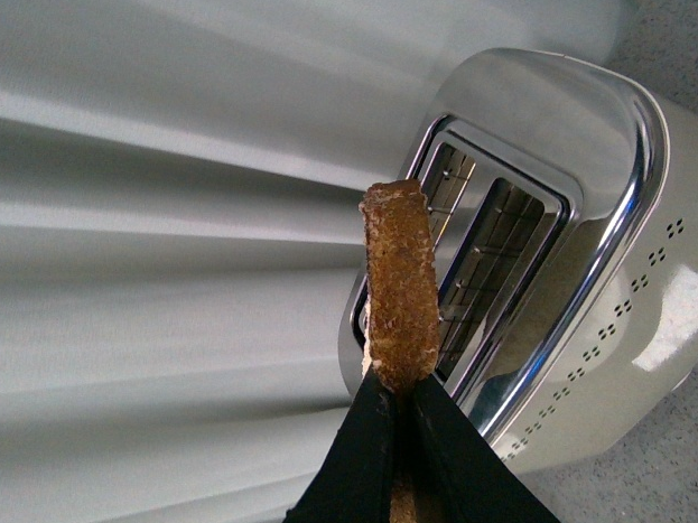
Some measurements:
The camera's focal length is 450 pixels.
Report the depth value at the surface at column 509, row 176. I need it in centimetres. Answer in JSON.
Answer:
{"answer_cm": 21.3}
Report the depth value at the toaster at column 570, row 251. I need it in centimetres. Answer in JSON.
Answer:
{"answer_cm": 18.3}
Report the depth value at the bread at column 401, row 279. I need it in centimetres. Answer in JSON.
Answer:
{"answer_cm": 9.0}
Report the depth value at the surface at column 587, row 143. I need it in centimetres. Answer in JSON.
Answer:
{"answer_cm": 18.1}
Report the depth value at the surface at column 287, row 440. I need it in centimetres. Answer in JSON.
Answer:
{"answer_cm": 47.6}
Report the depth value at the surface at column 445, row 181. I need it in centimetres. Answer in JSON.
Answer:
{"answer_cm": 25.7}
